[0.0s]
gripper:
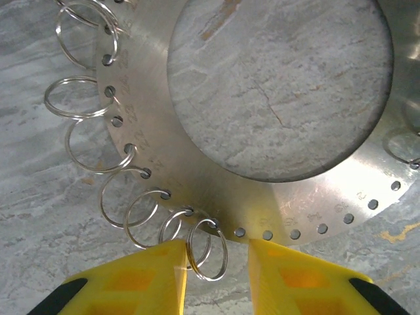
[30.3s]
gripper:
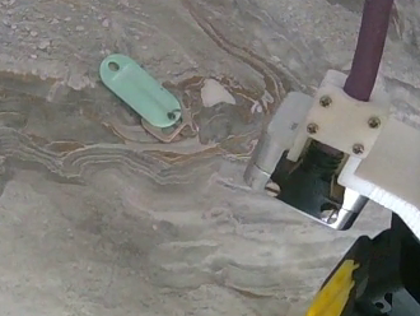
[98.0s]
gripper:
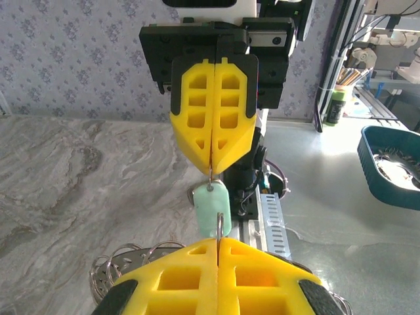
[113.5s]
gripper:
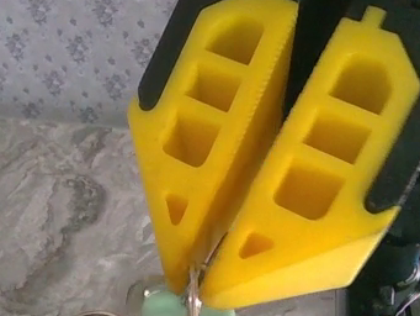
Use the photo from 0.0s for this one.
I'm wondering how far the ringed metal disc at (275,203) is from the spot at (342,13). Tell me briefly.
Estimated: 78 millimetres.
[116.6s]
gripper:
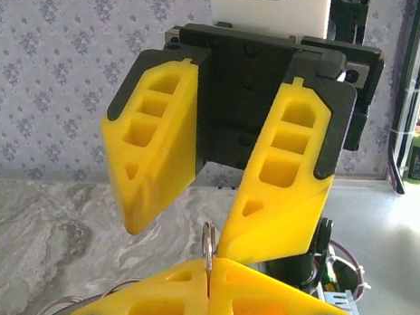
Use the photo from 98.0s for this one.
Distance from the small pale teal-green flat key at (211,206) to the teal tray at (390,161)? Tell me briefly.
They're about 660 millimetres apart.
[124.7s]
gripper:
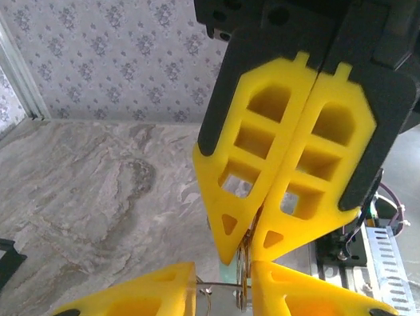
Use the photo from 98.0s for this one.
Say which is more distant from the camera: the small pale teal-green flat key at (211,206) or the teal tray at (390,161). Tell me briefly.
The teal tray, I'd say.
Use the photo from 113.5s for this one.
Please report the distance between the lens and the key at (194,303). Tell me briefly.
Estimated at 93 millimetres.
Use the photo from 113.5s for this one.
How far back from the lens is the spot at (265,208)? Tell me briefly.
Roughly 93 millimetres.
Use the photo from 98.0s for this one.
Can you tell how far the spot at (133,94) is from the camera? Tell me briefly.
Looks like 800 millimetres.
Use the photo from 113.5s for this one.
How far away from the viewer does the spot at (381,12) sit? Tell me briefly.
I'd estimate 99 millimetres.
